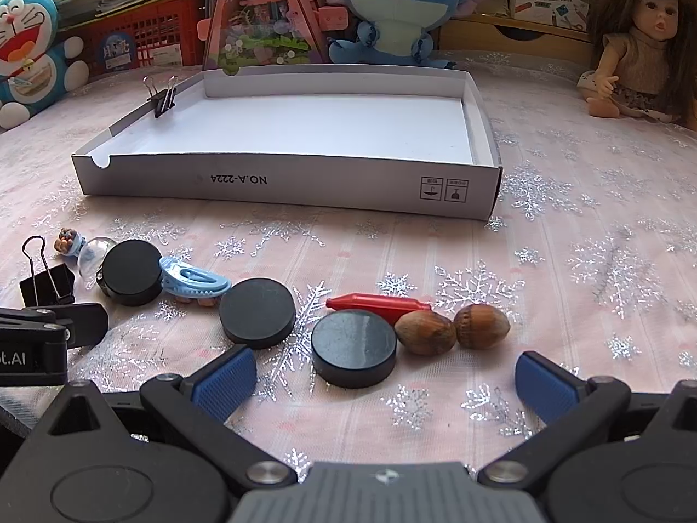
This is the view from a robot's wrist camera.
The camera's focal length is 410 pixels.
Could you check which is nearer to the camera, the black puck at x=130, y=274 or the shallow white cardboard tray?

The black puck

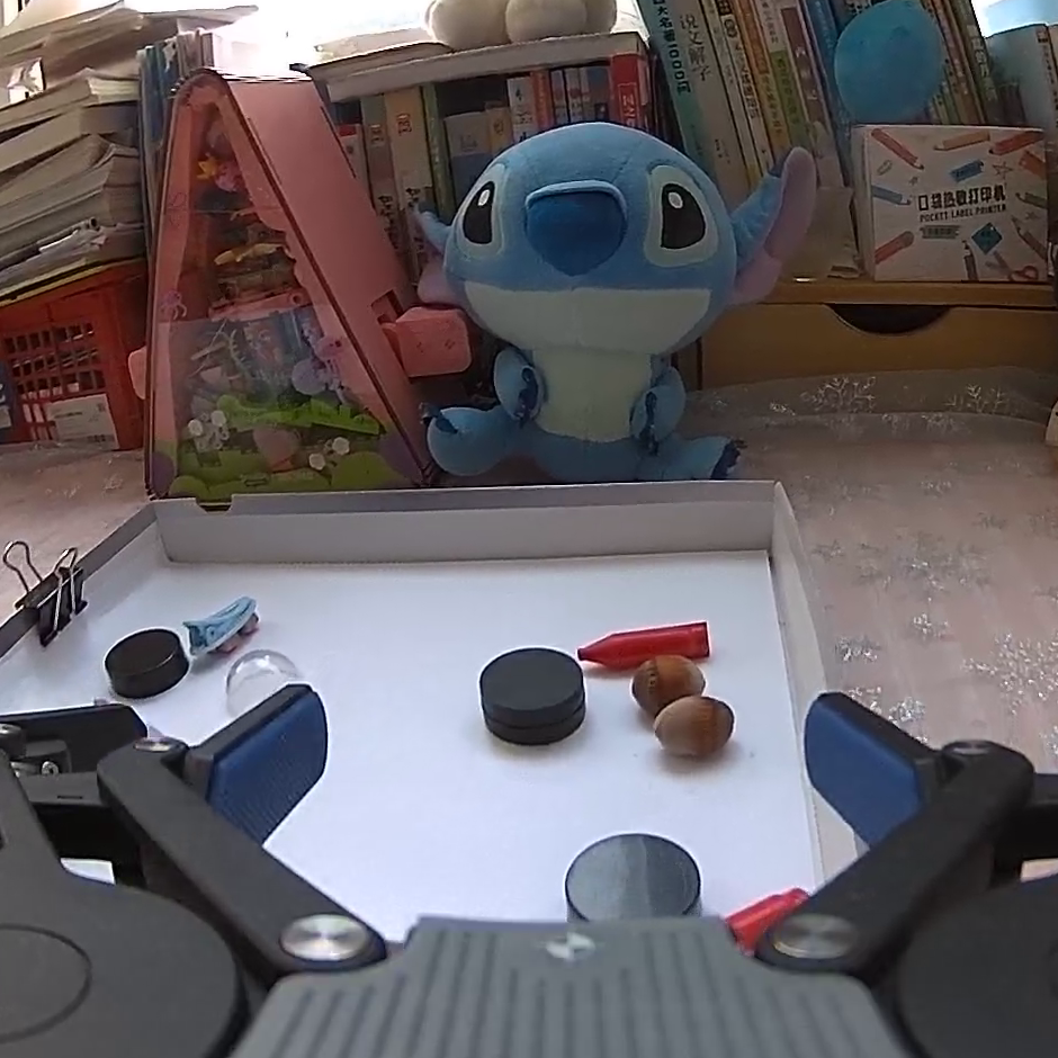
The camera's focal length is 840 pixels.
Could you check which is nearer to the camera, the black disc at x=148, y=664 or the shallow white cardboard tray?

The black disc

